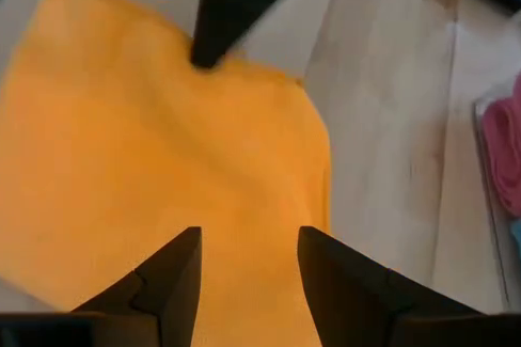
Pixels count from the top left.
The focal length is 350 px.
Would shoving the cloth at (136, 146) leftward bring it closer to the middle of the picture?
no

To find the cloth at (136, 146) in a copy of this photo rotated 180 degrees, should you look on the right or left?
right

